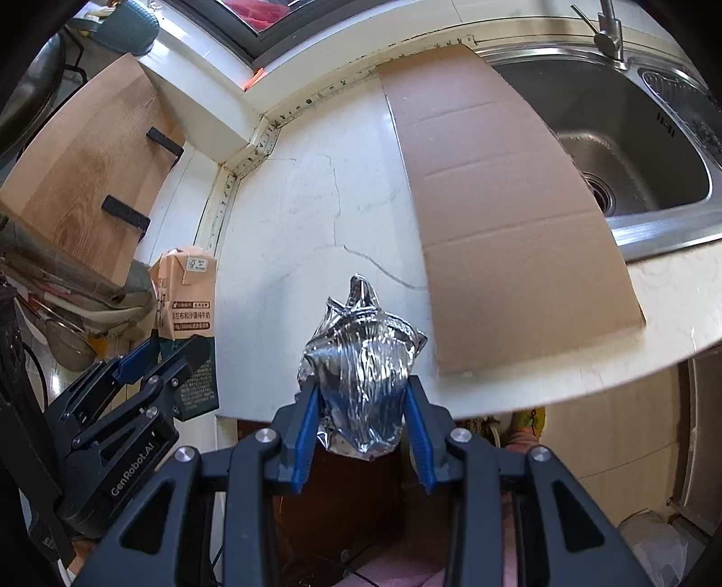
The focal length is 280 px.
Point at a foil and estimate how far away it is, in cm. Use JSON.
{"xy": [362, 351], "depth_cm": 11.2}
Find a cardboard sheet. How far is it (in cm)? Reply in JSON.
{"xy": [527, 274], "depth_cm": 17.3}
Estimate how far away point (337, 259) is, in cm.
27.2
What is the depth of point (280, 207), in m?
0.352
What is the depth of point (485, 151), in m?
0.215
